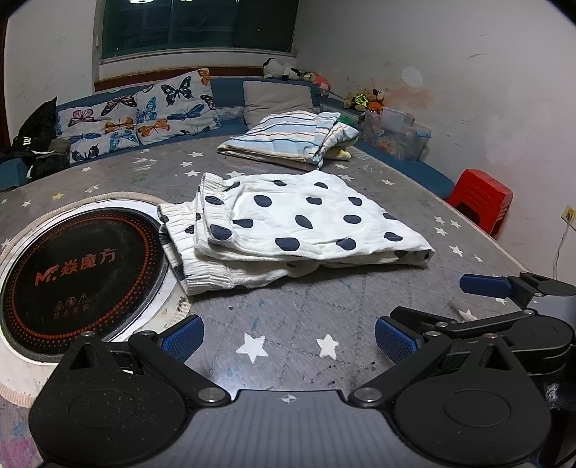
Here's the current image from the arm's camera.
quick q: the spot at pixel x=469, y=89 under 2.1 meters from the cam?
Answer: yes
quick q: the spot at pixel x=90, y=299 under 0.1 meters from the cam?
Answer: no
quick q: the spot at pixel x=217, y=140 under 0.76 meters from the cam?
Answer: yes
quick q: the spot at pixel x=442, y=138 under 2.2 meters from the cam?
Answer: yes
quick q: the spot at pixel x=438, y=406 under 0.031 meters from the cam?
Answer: no
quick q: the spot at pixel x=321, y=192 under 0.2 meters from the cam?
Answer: no
